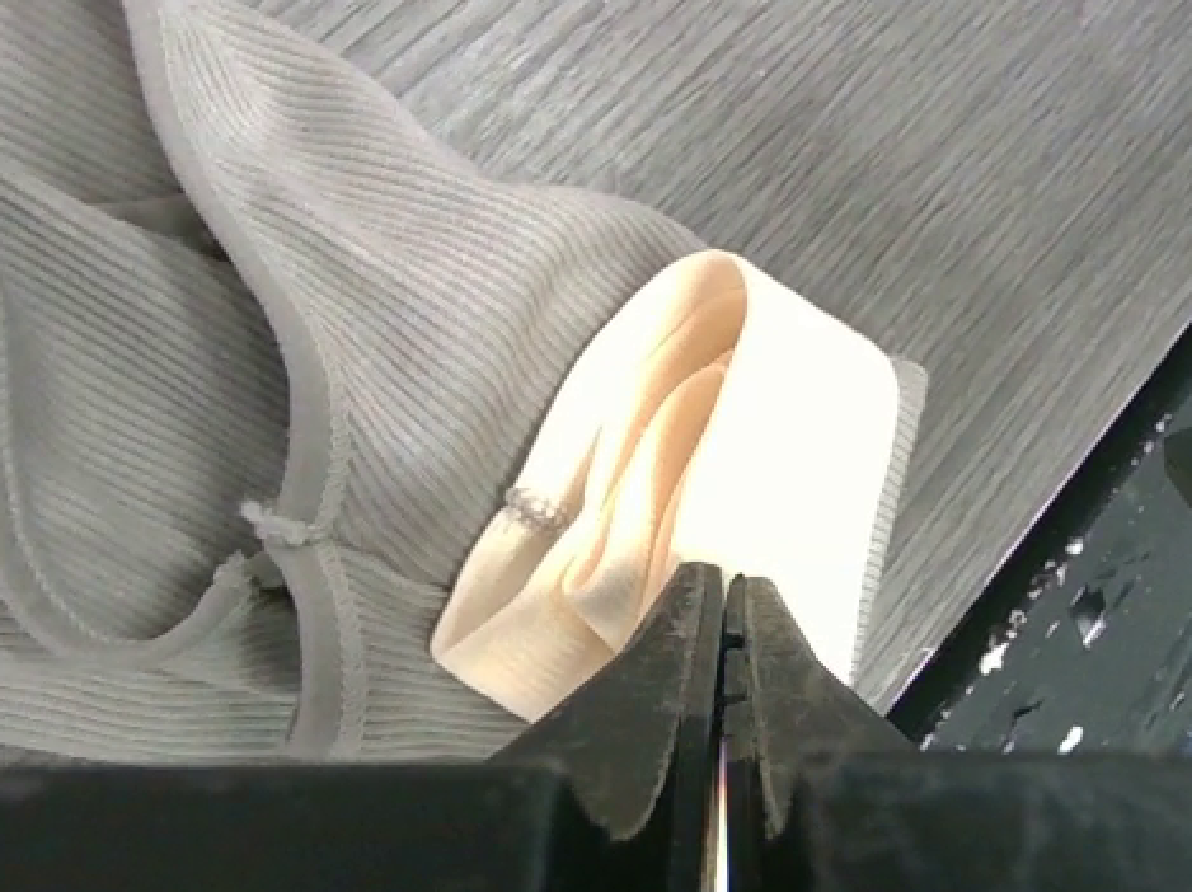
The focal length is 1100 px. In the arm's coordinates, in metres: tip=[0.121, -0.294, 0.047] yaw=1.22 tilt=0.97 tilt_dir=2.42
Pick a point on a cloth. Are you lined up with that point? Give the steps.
Cloth: pixel (725, 438)
Spot straight below the gripper: (624, 575)
Error right in the picture: about -0.001 m
Error up in the picture: about 0.021 m
Picture right, in the arm's axes = (cos(yaw), sin(yaw)) = (cos(1.22), sin(1.22)) = (0.344, 0.939)
Picture up, in the arm's axes = (-sin(yaw), cos(yaw)) = (-0.939, 0.344)
Move = error right * picture right + error up * picture up = -0.001 * (0.344, 0.939) + 0.021 * (-0.939, 0.344) = (-0.020, 0.006) m
Target = tip + move = (0.121, -0.294) + (-0.020, 0.006) = (0.101, -0.288) m
Distance to move = sqrt((-0.020)^2 + 0.006^2) = 0.021 m
Lined up (within 0.02 m)? 0.021 >= 0.02, so no
